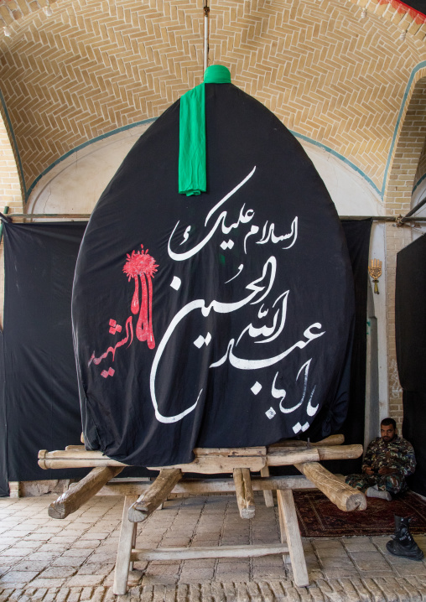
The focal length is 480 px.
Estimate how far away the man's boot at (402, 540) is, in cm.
324.6
